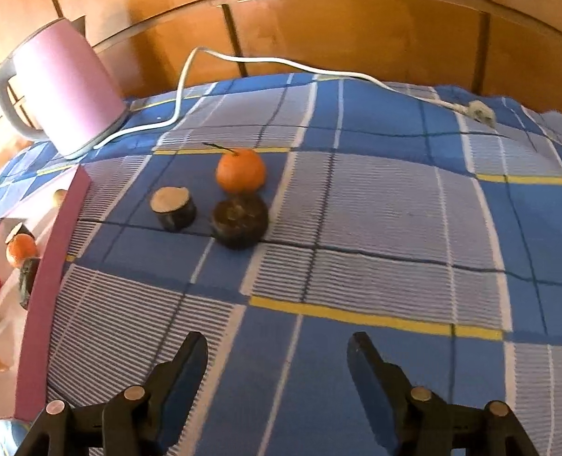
Relative to the camera, pixel column 156, row 126 sits at a depth of 353 millimeters.
In terms of distance to the camera, between pixel column 197, row 215 and pixel column 53, row 396 the larger belongs to pixel column 197, row 215.
Measured from the camera, pixel column 98, row 395 is 128 millimeters away.
Seen from the camera, pixel column 127, row 158 lies at a depth of 310 millimeters.
The Euclidean distance from pixel column 98, row 395 to pixel column 117, row 445 measures 124 millimeters.
Measured from the camera, pixel column 211, row 84 is 420 millimeters away.
The range from the camera to pixel column 117, row 445 is 45 millimeters.
